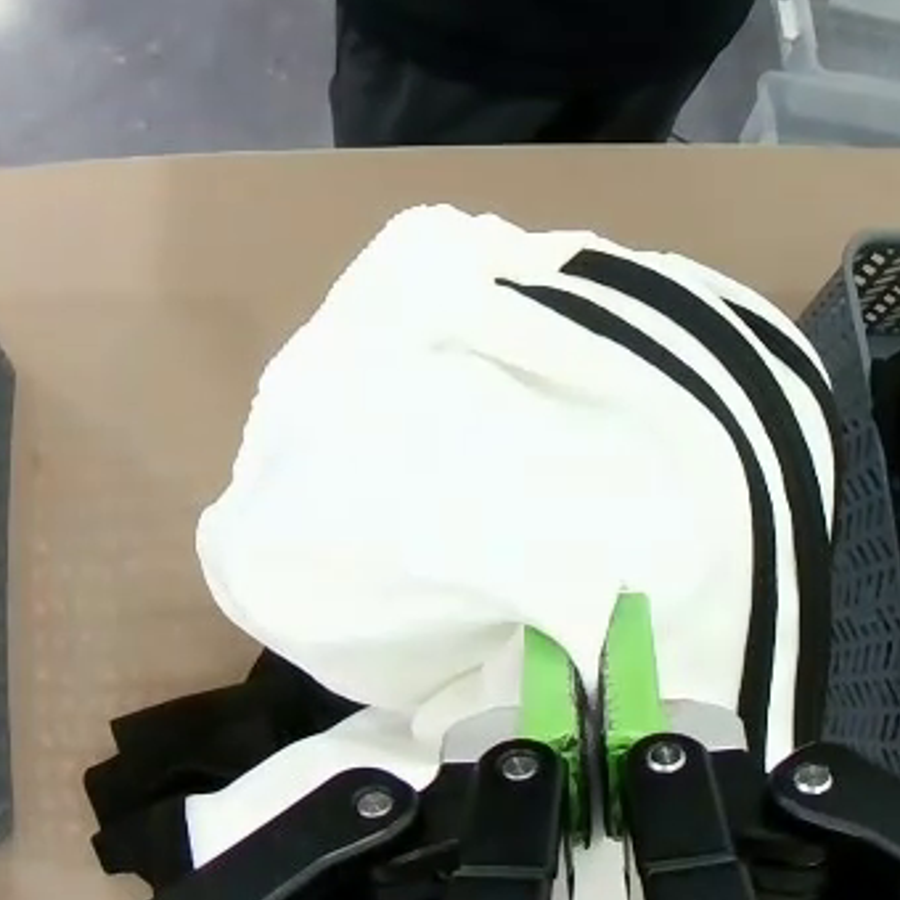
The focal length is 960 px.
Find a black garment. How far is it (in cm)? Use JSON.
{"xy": [387, 101], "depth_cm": 77.9}
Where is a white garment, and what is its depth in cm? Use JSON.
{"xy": [464, 467], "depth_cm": 15.1}
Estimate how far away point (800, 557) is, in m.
0.172
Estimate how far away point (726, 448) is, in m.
0.168
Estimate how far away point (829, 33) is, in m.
1.839
